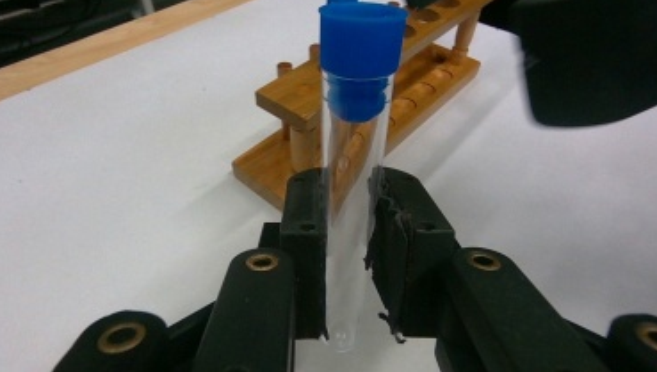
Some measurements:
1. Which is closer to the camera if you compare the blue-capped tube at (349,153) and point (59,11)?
the blue-capped tube at (349,153)
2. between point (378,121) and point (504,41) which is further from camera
point (504,41)
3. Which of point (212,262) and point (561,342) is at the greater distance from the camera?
point (212,262)
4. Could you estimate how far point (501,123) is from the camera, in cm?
32 cm
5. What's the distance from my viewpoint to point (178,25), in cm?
46 cm
